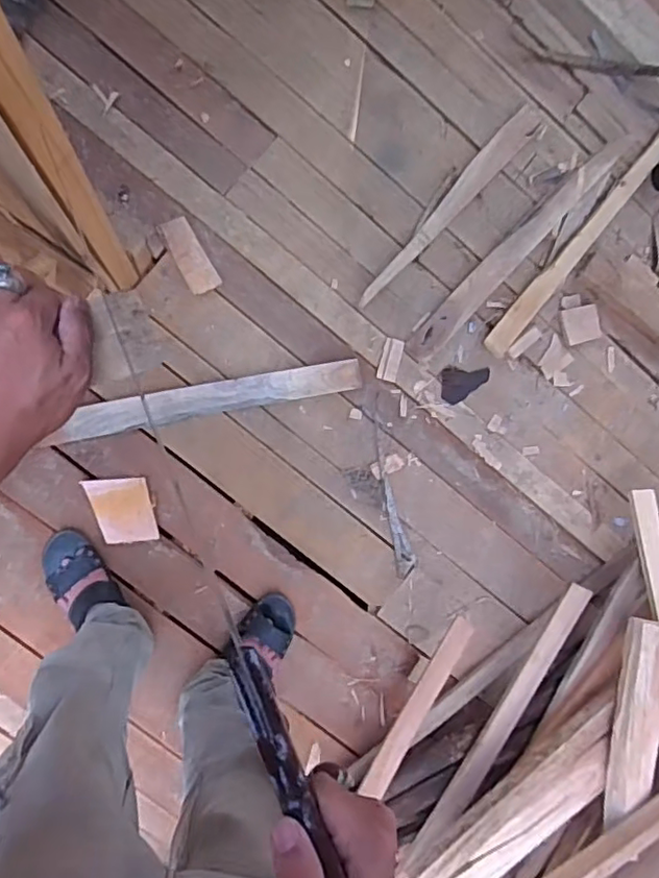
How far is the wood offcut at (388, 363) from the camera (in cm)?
126.7
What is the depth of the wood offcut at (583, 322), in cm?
132.8
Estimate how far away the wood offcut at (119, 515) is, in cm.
117.4
